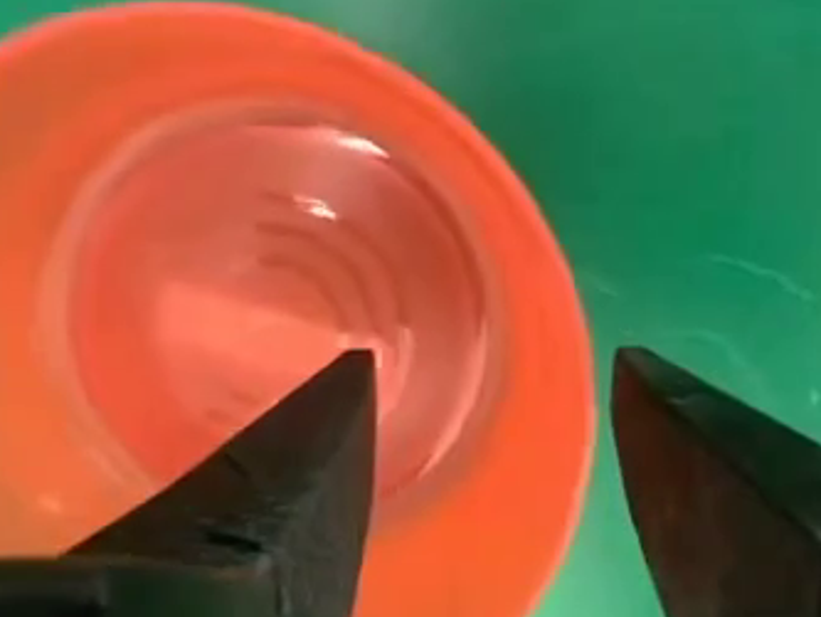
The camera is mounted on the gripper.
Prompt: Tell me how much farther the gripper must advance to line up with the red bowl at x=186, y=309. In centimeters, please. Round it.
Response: Approximately 5 centimeters.

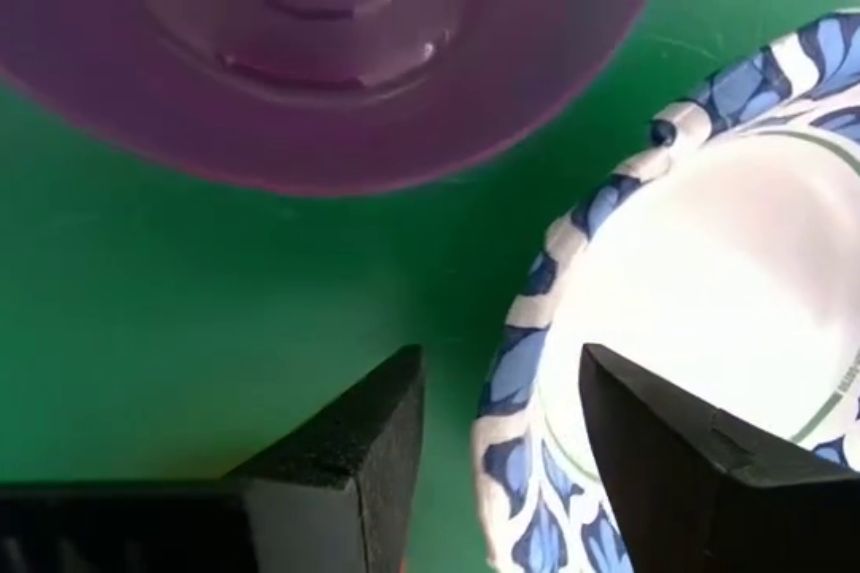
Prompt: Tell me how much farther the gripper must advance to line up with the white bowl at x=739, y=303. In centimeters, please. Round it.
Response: Approximately 4 centimeters.

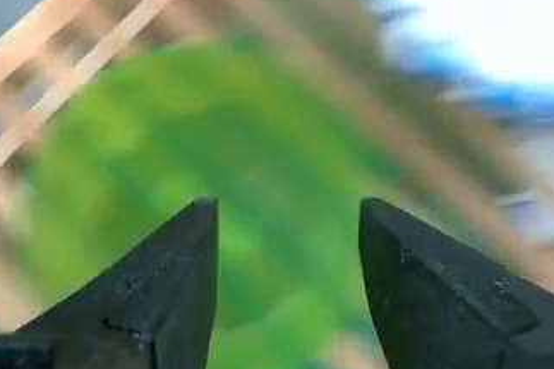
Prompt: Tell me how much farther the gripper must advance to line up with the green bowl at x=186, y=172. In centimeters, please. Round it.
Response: Approximately 11 centimeters.

